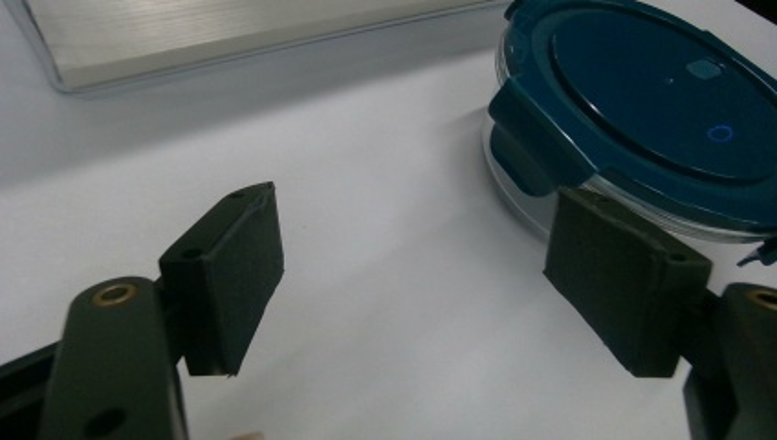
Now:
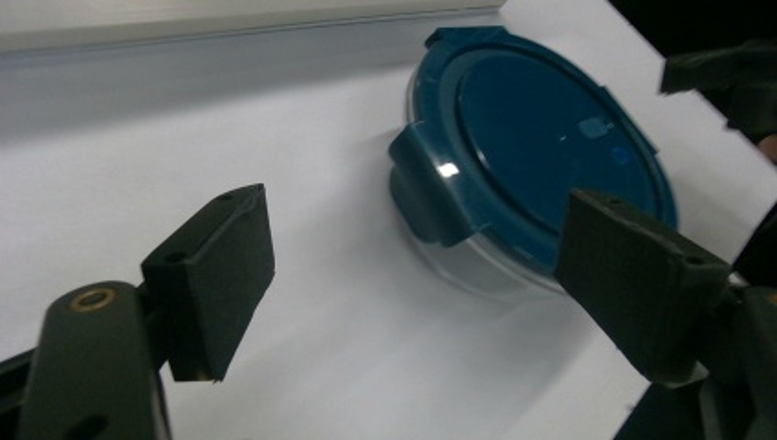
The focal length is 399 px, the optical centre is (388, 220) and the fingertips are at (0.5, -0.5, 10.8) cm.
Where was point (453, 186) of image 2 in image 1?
[564, 129]
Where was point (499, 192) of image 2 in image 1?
[612, 134]
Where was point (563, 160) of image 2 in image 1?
[676, 100]
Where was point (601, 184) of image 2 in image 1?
[727, 121]
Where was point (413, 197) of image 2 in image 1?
[519, 148]
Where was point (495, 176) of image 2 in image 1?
[606, 120]
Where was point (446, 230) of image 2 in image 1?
[561, 175]
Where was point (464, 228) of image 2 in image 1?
[583, 168]
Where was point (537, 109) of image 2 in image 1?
[637, 56]
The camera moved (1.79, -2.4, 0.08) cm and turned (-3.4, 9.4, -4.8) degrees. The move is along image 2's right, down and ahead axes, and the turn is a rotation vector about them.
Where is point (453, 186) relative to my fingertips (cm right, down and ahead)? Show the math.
In image 1: (564, 129)
Lens distortion: small
With the camera's turn undone = (564, 129) rotated by (3.4, -9.4, 4.8) degrees = (500, 122)
Parallax in y = 122 - 186 = -64 px
Pixels from centre = 122 - 220 = -98 px
Depth = (focal length * move down - pixels from centre * move ahead) / parallax = (399 * (-2.4) - (-98) * 0.08) / (-64) = (-957.6 - (-7.84)) / (-64) = -949.76 / (-64) = 14.8 cm
Right of the camera = (x - centre x) * depth / focal length = (453 - 388) * 14.8 / 399 = 2.4 cm
Down from the camera = (y - centre y) * depth / focal length = (186 - 220) * 14.8 / 399 = -1.3 cm
From the fingertips = (right, down, depth) - fingertips = (2.4, -1.3, 14.8) - (0.5, -0.5, 10.8) = (1.9, -0.8, 4.0) cm
Between the fingers? no
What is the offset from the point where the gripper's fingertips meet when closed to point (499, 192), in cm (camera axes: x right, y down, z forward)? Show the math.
In image 1: (612, 134)
Lens distortion: small
With the camera's turn undone = (612, 134) rotated by (3.4, -9.4, 4.8) degrees = (542, 132)
Parallax in y = 132 - 192 = -60 px
Pixels from centre = 132 - 220 = -88 px
Depth = (focal length * move down - pixels from centre * move ahead) / parallax = (399 * (-2.4) - (-88) * 0.08) / (-60) = (-957.6 - (-7.04)) / (-60) = -950.56 / (-60) = 15.8 cm
Right of the camera = (x - centre x) * depth / focal length = (499 - 388) * 15.8 / 399 = 4.4 cm
Down from the camera = (y - centre y) * depth / focal length = (192 - 220) * 15.8 / 399 = -1.1 cm
From the fingertips = (right, down, depth) - fingertips = (4.4, -1.1, 15.8) - (0.5, -0.5, 10.8) = (3.9, -0.6, 5.0) cm
Between the fingers? no
